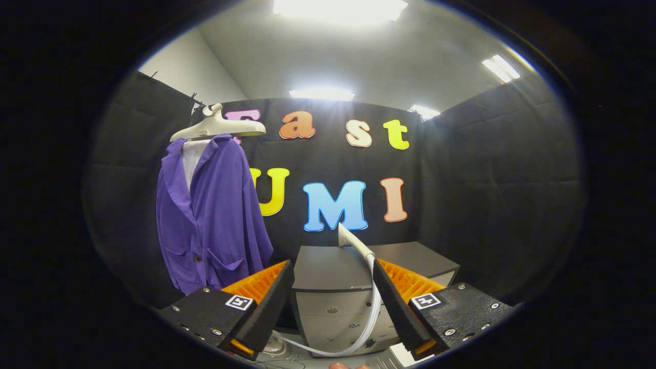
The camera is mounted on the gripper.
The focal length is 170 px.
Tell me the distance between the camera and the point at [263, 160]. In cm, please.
91.3 cm
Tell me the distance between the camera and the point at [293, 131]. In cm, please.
97.0 cm
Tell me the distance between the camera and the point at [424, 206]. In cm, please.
95.8 cm
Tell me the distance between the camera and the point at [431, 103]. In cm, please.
277.8 cm
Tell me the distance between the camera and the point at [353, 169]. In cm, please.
98.0 cm
